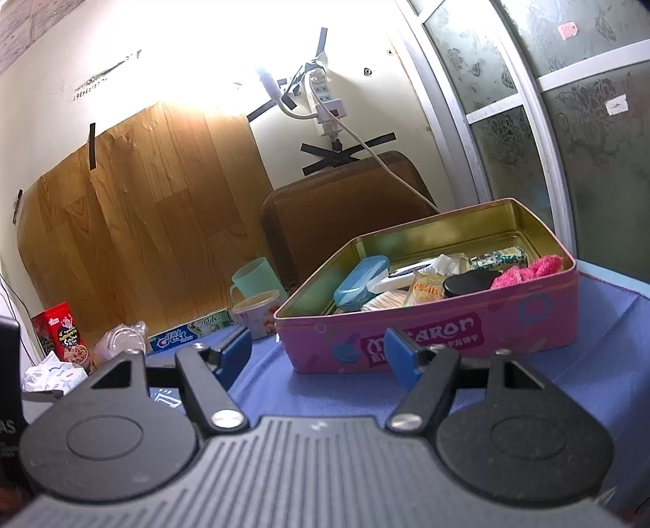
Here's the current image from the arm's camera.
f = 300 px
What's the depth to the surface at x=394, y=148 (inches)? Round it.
26 inches
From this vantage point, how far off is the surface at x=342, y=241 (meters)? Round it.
0.63 meters
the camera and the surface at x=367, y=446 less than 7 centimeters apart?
yes
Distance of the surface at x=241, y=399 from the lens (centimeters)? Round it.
29 centimeters
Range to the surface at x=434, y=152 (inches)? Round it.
26 inches
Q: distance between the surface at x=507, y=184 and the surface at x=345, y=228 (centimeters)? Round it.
37 centimeters
